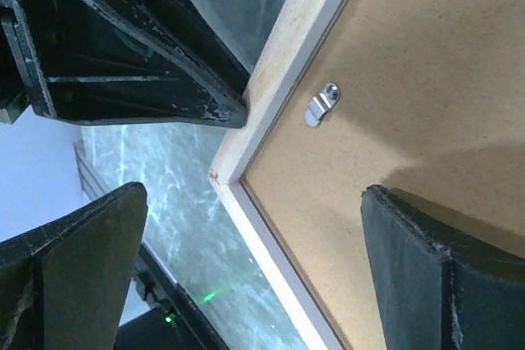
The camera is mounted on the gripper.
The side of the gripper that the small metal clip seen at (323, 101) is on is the right.
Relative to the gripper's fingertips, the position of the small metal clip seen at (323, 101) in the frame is higher.
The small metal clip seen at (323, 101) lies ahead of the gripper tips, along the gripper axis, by 34 mm.
